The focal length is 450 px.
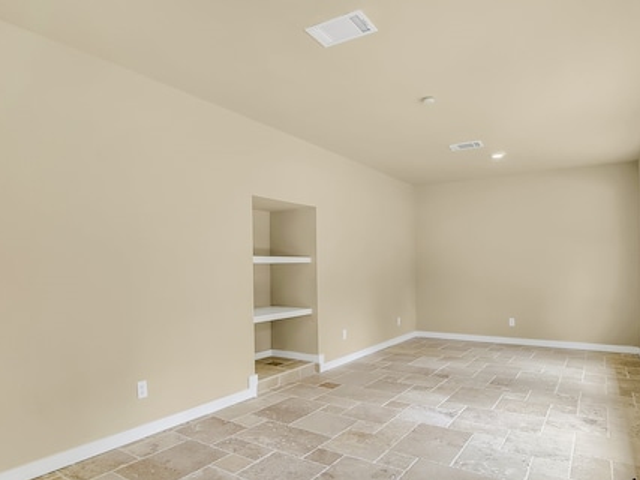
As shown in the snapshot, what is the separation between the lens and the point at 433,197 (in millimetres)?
7574

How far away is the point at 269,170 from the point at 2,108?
2.27 metres

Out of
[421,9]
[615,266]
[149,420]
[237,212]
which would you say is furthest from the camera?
[615,266]

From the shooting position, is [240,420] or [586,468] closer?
[586,468]

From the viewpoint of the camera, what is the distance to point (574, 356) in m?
5.89

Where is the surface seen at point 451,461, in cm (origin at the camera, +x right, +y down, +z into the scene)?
(82, 138, 276)

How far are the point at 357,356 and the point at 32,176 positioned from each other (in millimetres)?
4240

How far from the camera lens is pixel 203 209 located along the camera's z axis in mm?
3658

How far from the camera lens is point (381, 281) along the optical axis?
6466mm

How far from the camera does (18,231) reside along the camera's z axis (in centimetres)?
253

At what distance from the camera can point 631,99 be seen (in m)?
3.92

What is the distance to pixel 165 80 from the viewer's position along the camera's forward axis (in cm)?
336

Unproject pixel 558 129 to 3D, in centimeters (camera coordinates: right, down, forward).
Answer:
(238, -109, 472)

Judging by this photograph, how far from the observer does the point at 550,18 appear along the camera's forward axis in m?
2.67

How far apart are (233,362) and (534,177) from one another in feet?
17.1

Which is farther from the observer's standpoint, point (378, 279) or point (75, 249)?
point (378, 279)

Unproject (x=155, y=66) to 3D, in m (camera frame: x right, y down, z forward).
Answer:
(-1.13, -1.17, 3.15)

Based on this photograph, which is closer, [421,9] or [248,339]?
[421,9]

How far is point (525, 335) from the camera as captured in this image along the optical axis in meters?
6.75

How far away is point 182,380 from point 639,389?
4.26 m

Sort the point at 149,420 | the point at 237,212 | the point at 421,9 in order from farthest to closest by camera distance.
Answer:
the point at 237,212, the point at 149,420, the point at 421,9

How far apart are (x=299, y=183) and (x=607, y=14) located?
2.88 meters

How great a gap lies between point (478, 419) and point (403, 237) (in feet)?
13.2
